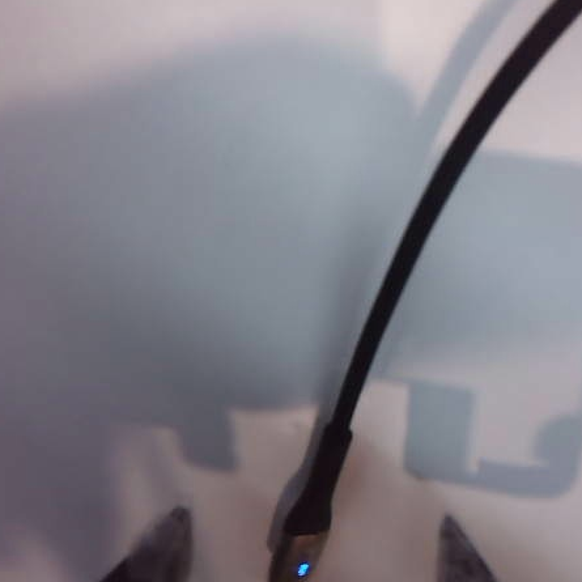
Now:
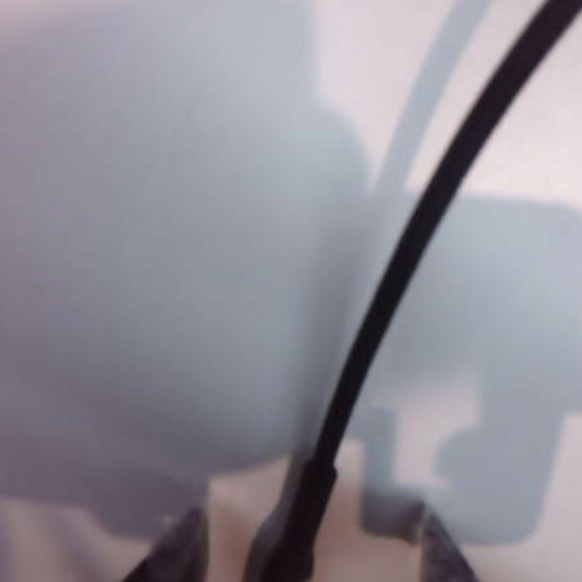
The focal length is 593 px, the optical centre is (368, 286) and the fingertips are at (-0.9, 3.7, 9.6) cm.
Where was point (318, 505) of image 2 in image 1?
[336, 461]
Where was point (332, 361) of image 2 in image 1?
[357, 327]
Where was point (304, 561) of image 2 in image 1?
[324, 511]
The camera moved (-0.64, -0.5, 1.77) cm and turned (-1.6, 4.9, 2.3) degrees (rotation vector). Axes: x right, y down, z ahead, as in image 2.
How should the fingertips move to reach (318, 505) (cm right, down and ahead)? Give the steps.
In image 1: (336, 461)
Lens distortion: small
Corrected for the turn = (336, 461) rotated by (1.6, -4.9, -2.3) degrees = (292, 447)
Disparity in y = 447 - 505 = -58 px
Pixels from centre = 447 - 286 = 161 px
Depth = (focal length · move down - pixels from centre · move ahead) / disparity = (593 · (-0.5) - 161 · 1.77) / (-58) = (-296.5 - 284.97) / (-58) = -581.47 / (-58) = 10.0 cm
Right of the camera = (x - centre x) · depth / focal length = (318 - 368) · 10.0 / 593 = -0.8 cm
Down from the camera = (y - centre y) · depth / focal length = (505 - 286) · 10.0 / 593 = 3.7 cm
From the fingertips = (right, down, depth) - fingertips = (-0.8, 3.7, 10.0) - (-0.9, 3.7, 9.6) = (0.1, 0.0, 0.4) cm
Between the fingers? yes
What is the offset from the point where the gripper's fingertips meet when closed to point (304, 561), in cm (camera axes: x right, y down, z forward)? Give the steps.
In image 1: (324, 511)
Lens distortion: small
Corrected for the turn = (324, 511) rotated by (1.6, -4.9, -2.3) degrees = (282, 497)
Disparity in y = 497 - 561 = -64 px
Pixels from centre = 497 - 286 = 211 px
Depth = (focal length · move down - pixels from centre · move ahead) / disparity = (593 · (-0.5) - 211 · 1.77) / (-64) = (-296.5 - 373.47) / (-64) = -669.97 / (-64) = 10.5 cm
Right of the camera = (x - centre x) · depth / focal length = (304 - 368) · 10.5 / 593 = -1.1 cm
Down from the camera = (y - centre y) · depth / focal length = (561 - 286) · 10.5 / 593 = 4.9 cm
From the fingertips = (right, down, depth) - fingertips = (-1.1, 4.9, 10.5) - (-0.9, 3.7, 9.6) = (-0.2, 1.2, 0.9) cm
Between the fingers? maybe
